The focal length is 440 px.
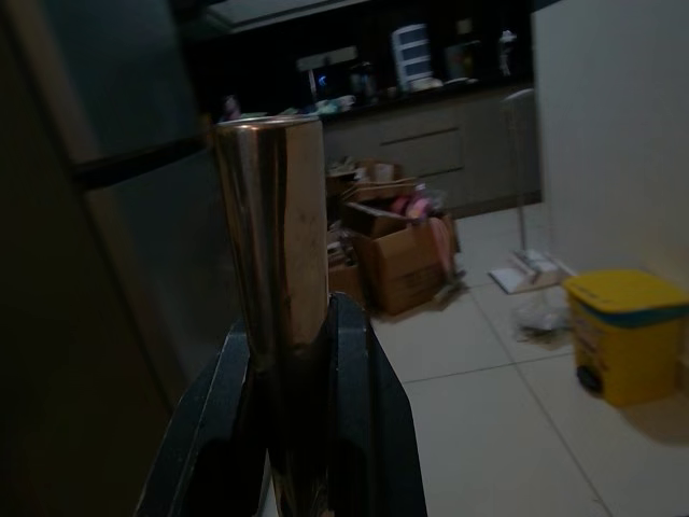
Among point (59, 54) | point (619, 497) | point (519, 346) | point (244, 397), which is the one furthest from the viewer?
point (519, 346)

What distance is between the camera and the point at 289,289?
6.8 cm

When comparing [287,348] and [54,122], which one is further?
[54,122]

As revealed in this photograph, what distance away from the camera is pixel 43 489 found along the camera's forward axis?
2.704ft

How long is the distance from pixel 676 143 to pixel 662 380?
50.8cm

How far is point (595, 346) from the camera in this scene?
95.9cm

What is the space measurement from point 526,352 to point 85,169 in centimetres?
113.2

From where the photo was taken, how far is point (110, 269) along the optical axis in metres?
0.652

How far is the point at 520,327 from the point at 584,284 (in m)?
0.344

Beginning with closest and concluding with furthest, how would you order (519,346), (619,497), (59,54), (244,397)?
(244,397) → (59,54) → (619,497) → (519,346)

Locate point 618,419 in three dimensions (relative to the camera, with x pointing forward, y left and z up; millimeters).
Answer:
(929, -588, -364)

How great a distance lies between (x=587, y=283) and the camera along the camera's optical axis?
100.4 centimetres

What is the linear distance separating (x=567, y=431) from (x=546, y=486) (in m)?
0.149

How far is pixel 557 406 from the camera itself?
1.000 metres

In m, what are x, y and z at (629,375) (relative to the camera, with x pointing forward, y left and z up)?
(0.934, -0.614, -0.270)

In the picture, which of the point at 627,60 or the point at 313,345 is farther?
the point at 627,60

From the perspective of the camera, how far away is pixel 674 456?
829mm

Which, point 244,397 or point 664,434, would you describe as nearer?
point 244,397

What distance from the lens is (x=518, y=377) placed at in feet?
3.684

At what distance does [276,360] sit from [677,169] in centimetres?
105.8

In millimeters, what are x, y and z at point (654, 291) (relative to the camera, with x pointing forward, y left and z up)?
(927, -662, -87)

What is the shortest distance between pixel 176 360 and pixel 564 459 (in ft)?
2.537

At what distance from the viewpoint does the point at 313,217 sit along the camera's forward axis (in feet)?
0.224
